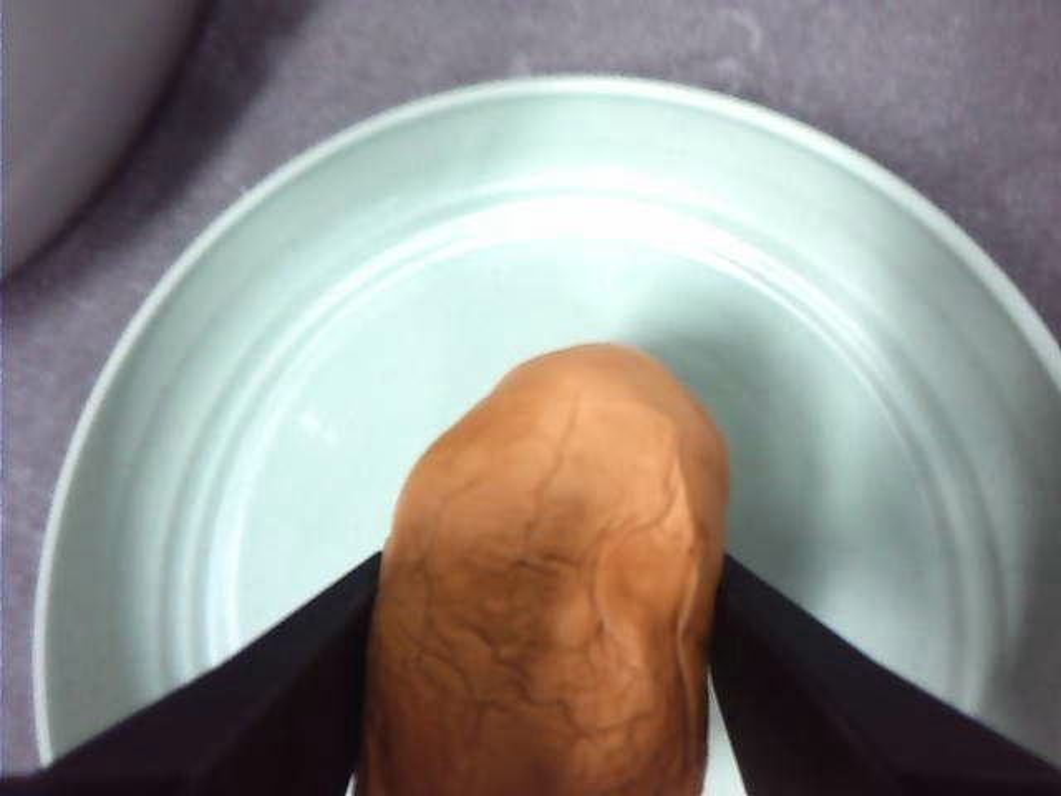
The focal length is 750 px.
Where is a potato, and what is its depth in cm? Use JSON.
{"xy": [554, 548], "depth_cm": 9.0}
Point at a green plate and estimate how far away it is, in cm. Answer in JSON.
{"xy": [484, 228], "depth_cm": 16.4}
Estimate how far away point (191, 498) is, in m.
0.17
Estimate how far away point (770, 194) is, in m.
0.14
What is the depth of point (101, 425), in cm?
16.2
